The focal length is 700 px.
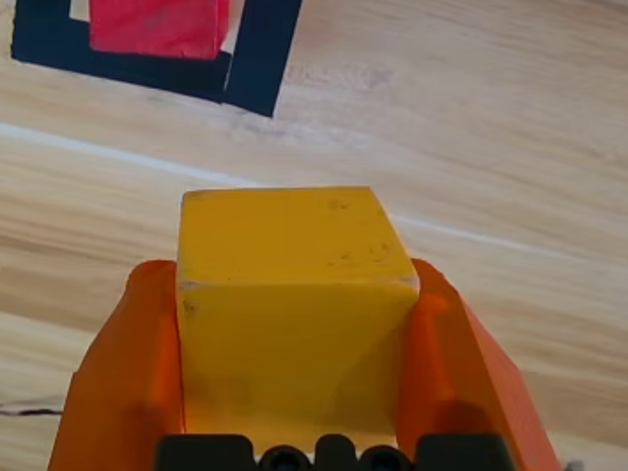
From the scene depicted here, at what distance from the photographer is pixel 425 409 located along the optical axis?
112mm

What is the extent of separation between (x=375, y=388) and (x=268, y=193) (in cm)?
4.5

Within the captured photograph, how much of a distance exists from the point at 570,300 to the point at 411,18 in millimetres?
140

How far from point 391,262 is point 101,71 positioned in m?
0.175

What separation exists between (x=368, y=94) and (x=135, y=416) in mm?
189

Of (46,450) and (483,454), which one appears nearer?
(483,454)

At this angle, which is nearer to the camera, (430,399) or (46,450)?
(430,399)

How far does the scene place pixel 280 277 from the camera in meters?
0.121

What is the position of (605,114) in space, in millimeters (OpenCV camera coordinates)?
(108, -45, 268)

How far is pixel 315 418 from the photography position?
135 millimetres

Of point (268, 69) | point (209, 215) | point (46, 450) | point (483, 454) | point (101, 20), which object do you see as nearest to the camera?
point (483, 454)

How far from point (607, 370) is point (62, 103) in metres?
0.263

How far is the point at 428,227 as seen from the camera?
0.290 m

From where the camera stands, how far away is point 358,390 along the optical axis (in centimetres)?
13.3

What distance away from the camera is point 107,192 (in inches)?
11.06

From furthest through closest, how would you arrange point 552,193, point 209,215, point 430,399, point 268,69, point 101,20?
point 552,193
point 268,69
point 101,20
point 209,215
point 430,399

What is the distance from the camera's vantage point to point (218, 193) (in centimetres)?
14.4

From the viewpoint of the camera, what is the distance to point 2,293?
0.303m

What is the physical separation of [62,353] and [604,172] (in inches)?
9.75

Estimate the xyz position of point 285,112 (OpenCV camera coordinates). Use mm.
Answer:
(-11, -47, 266)

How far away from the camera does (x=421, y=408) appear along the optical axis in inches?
4.49

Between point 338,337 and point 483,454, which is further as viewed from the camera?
point 338,337

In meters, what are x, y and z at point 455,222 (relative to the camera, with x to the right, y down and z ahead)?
(0.057, -0.005, 0.288)
